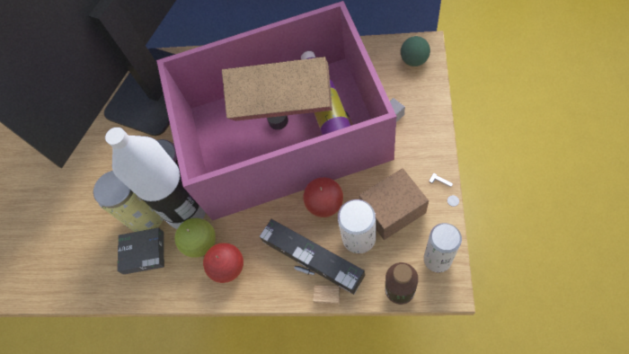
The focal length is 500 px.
Which is more close to camera, the can at (x=442, y=247) or point (x=185, y=84)? Tell me briefly. The nearer one is the can at (x=442, y=247).
Quick one: depth of point (x=220, y=246)? Use cm. Tell me briefly. Around 93.6 cm.
I need the actual distance from the box at (x=313, y=256) to the can at (x=442, y=247), not the on-screen one. Use cm. Tell me briefly. About 24.6 cm apart.
